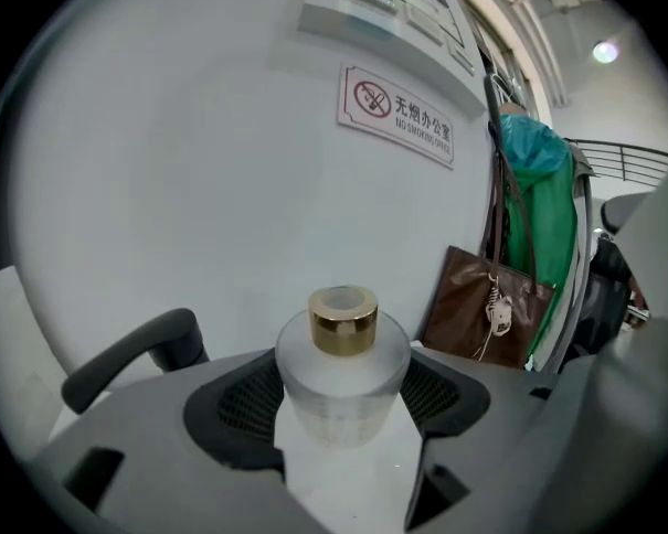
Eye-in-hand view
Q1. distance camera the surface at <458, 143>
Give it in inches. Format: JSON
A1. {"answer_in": 10.0}

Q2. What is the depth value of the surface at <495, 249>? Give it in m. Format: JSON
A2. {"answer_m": 0.270}

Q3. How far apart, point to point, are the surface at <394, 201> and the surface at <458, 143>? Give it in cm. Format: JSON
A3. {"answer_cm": 23.6}

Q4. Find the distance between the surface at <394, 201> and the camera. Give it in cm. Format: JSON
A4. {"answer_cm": 23.8}

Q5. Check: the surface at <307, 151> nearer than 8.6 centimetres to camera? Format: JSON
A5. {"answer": false}

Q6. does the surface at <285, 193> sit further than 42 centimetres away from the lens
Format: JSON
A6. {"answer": false}

